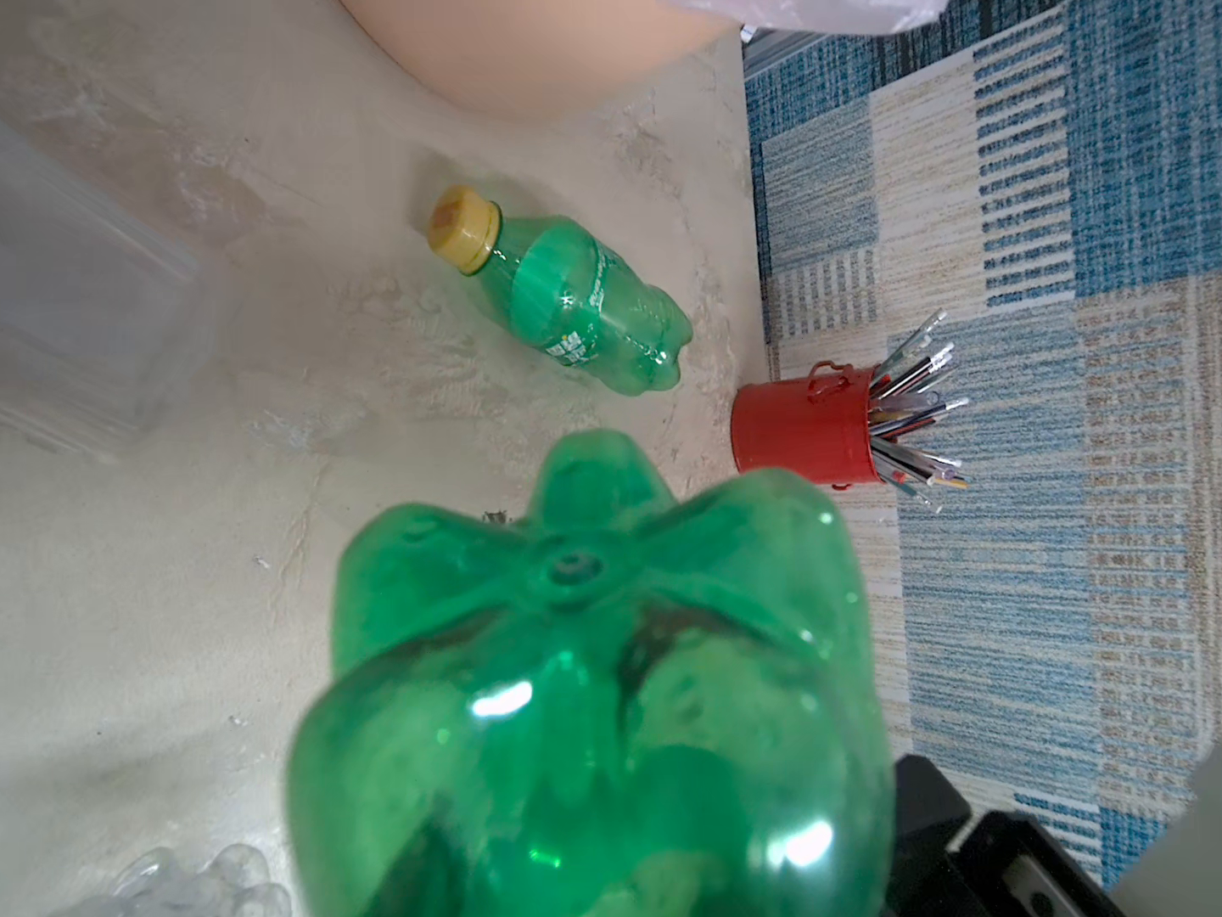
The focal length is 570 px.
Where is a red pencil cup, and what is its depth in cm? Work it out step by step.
Position in the image: (800, 419)
Opposite edges: (731, 430), (867, 422)
Apparent size = √((867 − 731)² + (430 − 422)²) = 136 px
Real size ≈ 11.2 cm
Depth = focal length × real size / apparent size = 570 × 11.2 / 136 = 46.9 cm
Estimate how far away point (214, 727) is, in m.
0.201
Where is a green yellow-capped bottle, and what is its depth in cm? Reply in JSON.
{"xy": [568, 295], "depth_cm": 27.0}
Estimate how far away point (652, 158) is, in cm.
42.1
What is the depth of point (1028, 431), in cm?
48.7
